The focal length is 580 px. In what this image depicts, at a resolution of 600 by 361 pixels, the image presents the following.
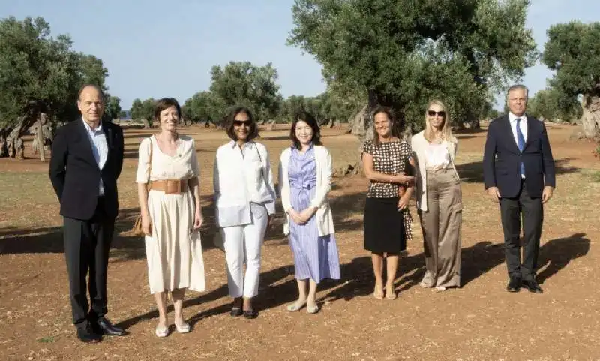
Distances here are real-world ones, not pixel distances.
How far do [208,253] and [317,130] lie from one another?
375 cm

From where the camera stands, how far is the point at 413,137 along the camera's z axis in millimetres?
6258

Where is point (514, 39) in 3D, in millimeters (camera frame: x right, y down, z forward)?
(5667, -3731, 15406)

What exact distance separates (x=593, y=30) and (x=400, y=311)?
3098 centimetres

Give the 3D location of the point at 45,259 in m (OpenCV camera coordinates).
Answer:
(-3.49, 1.08, 7.99)

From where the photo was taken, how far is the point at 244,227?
17.6 ft

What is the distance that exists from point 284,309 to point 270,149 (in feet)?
94.6

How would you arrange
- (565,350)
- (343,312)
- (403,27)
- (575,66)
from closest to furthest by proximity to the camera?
(565,350) → (343,312) → (403,27) → (575,66)

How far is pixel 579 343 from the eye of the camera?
4.72 meters

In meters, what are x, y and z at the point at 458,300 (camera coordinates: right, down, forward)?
(1.63, 1.23, 5.96)

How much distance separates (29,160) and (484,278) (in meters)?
25.1

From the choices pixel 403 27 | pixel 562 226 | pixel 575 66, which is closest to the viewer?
pixel 562 226

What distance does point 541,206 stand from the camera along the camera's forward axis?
6078 millimetres

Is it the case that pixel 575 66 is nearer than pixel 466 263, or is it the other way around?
pixel 466 263

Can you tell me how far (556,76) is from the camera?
33.7 metres

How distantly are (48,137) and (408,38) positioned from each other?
2672 cm

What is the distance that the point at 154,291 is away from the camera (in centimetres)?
493

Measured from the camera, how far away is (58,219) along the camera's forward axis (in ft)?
38.2

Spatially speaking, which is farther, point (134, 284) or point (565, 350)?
point (134, 284)

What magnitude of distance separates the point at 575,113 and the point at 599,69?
606 cm

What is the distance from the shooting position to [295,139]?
5.54 m

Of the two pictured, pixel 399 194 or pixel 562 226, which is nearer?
pixel 399 194

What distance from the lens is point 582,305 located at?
568 cm
